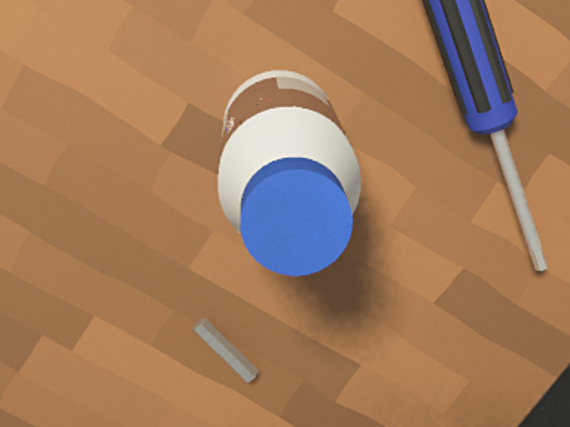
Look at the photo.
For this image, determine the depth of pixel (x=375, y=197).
35.1 centimeters

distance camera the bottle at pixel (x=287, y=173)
22.6 centimeters

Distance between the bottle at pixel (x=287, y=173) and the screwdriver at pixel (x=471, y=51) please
12.0 centimeters

